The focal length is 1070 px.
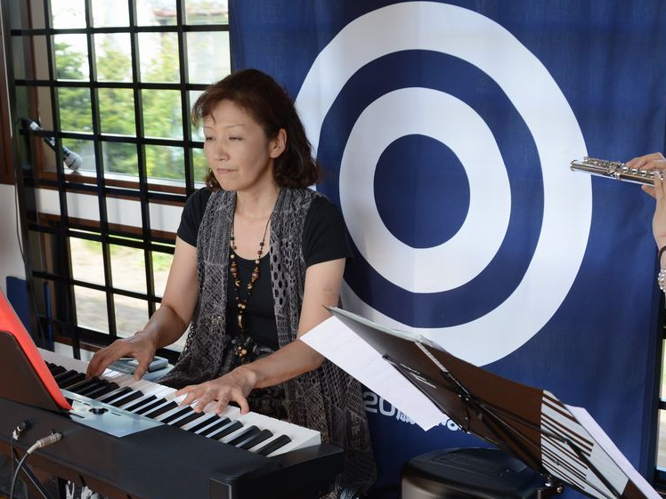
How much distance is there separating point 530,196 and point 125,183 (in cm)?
173

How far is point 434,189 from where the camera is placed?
9.10 ft

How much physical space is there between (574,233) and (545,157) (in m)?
0.19

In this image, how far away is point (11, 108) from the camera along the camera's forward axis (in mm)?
4030

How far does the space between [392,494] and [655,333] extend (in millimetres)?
799

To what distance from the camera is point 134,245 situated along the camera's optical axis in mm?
3824

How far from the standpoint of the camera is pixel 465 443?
2885 millimetres

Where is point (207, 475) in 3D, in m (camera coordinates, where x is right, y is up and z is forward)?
(-0.22, -0.39, 1.82)

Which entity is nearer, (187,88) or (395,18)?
(395,18)

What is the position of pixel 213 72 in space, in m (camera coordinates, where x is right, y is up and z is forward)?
(-0.39, 0.57, 3.49)

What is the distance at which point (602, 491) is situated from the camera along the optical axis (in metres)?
1.66

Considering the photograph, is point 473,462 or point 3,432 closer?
point 3,432

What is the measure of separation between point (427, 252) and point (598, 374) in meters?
0.56

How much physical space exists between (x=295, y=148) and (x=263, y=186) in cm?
12

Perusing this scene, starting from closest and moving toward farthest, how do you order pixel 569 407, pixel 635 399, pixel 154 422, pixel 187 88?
pixel 569 407
pixel 154 422
pixel 635 399
pixel 187 88

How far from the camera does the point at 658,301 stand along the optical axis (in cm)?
245

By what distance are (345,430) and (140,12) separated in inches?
65.6

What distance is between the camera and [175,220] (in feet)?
12.1

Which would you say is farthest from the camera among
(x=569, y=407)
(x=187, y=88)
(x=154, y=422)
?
(x=187, y=88)

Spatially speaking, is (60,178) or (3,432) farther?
(60,178)

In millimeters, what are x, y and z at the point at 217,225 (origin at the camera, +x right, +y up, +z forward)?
(-303, 61, 2809)

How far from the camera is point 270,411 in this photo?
2.71 meters

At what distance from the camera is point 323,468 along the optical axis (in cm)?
201
